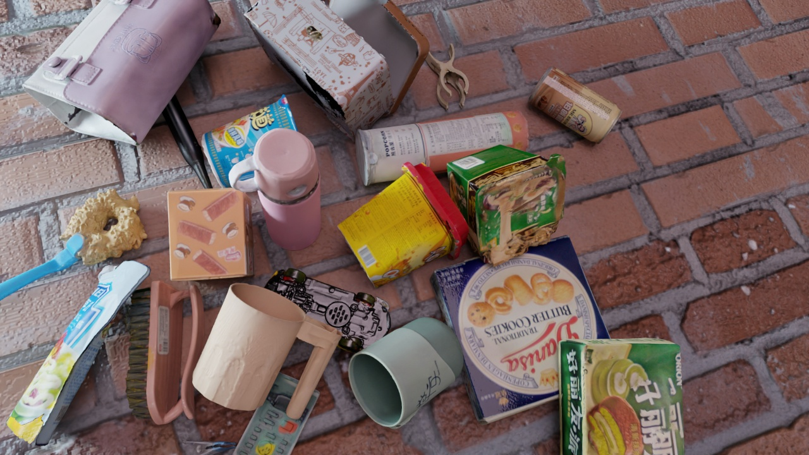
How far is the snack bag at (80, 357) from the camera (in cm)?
59.5
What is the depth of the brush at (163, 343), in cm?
61.7
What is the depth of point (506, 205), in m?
0.64
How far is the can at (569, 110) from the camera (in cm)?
80.0
